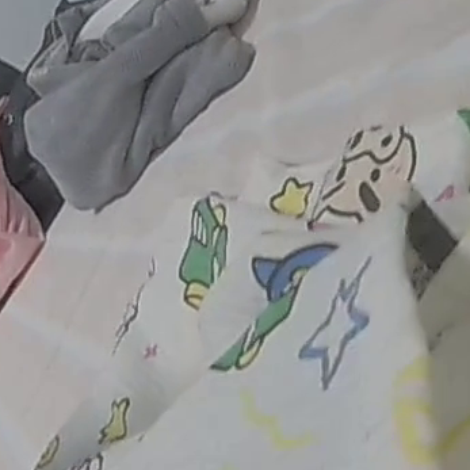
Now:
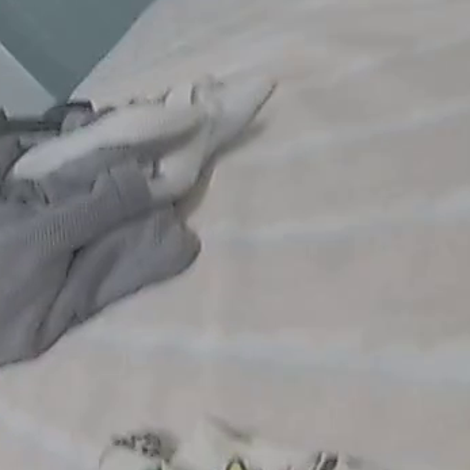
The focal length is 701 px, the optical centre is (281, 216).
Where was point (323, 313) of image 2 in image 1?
[358, 56]
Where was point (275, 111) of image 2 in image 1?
out of view
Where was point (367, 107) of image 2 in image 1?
out of view
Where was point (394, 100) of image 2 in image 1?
out of view
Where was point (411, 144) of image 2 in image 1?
out of view
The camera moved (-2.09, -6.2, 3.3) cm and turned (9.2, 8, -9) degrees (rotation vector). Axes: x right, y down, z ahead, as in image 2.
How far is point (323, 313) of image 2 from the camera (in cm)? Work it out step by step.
Same point in image 1: (358, 56)
Lens distortion: small
Corrected for the turn = (358, 56) rotated by (-9.2, -8, 9) degrees = (274, 178)
Shift in y = 178 - 313 = -135 px
Pixels from centre = 178 - 216 = -38 px
Depth = (focal length * move down - pixels from centre * move ahead) / shift = (701 * (-6.2) - (-38) * 3.3) / (-135) = (-4346.2 - (-125.4)) / (-135) = -4220.8 / (-135) = 31.3 cm
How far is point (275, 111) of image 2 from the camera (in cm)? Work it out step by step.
Same point in image 1: out of view, so can't triangulate
Depth ~ 52.4 cm
